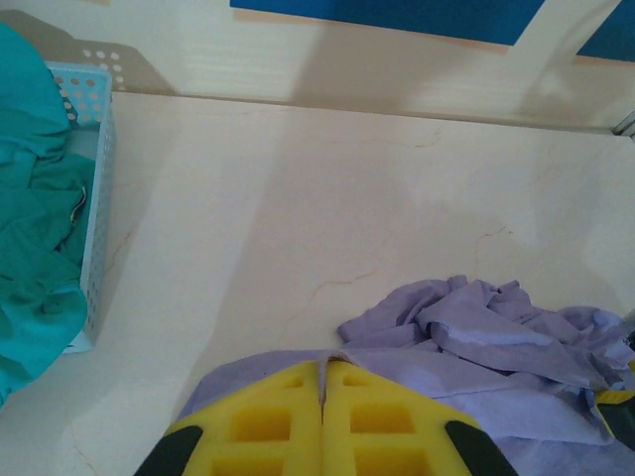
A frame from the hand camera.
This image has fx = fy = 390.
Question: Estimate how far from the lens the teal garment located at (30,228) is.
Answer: roughly 0.344 m

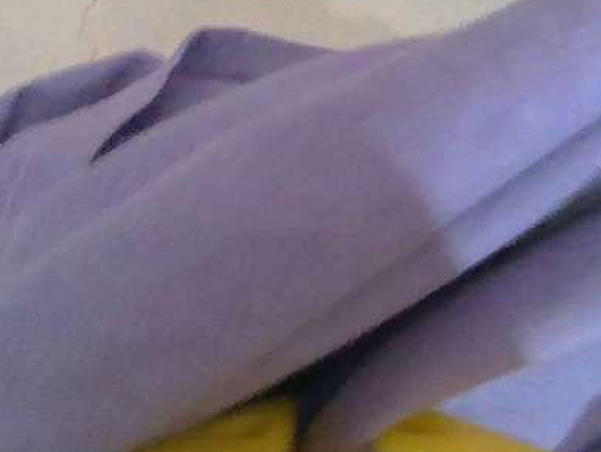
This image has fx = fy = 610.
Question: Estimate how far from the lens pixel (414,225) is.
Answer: roughly 0.069 m

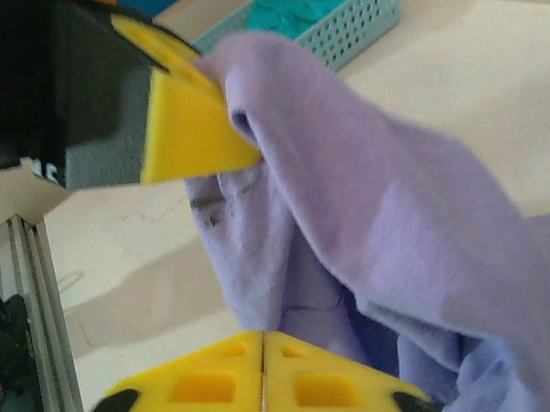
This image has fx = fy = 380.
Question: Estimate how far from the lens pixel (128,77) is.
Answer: roughly 0.111 m

